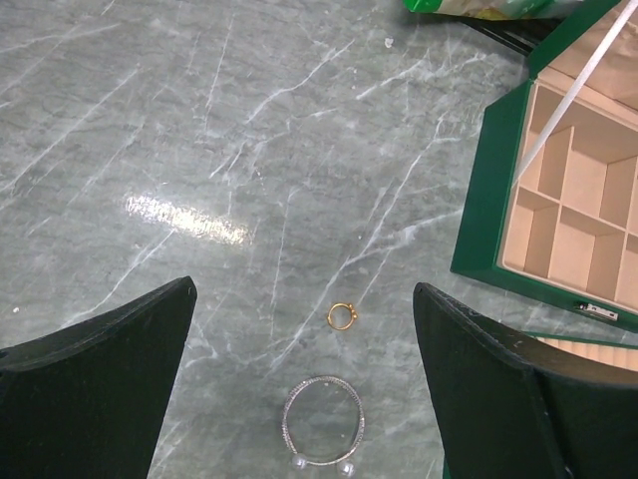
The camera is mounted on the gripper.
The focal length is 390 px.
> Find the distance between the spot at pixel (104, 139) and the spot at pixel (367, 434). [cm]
31.7 centimeters
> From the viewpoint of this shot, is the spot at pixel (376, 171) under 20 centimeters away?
no
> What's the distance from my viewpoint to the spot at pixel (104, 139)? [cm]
29.7 centimeters
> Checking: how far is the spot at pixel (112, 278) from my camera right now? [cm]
28.9 centimeters
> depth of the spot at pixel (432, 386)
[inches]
4.8 inches
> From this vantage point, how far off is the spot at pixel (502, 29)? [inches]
15.6 inches
